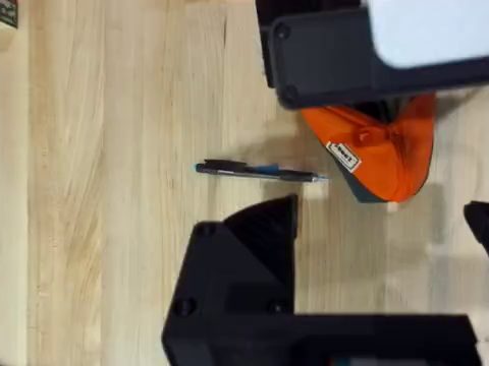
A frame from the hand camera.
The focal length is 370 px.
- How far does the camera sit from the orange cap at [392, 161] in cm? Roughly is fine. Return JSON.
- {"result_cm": 32}
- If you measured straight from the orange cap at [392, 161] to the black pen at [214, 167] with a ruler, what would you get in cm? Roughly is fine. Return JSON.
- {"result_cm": 19}
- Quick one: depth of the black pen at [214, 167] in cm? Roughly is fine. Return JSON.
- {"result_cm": 40}
